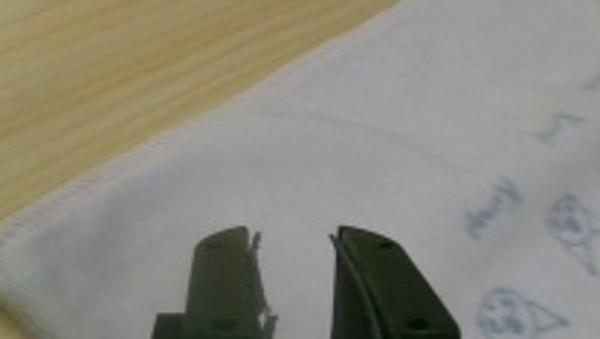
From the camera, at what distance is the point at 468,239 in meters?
0.206

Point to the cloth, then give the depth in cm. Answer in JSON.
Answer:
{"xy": [514, 140], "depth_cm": 24.8}

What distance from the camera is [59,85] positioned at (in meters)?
0.192

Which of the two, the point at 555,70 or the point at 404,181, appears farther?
the point at 555,70

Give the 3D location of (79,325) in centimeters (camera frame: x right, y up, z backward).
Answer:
(-5.4, -3.8, -14.6)

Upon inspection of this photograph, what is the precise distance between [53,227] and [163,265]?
0.101 feet

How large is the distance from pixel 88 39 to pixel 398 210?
0.116 m

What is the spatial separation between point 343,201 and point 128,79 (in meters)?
0.079

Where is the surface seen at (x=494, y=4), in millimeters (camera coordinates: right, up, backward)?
(87, 74, -309)

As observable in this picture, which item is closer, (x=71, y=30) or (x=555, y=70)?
(x=71, y=30)

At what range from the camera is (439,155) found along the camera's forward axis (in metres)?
0.228

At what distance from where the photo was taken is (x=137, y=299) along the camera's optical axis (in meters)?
0.154

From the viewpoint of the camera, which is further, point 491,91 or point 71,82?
point 491,91

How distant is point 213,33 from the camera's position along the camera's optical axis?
9.12 inches

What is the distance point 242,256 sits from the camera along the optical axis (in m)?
0.098

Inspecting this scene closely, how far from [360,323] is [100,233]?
99mm

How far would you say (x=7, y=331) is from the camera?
13.9 centimetres

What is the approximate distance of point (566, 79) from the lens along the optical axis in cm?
28.6
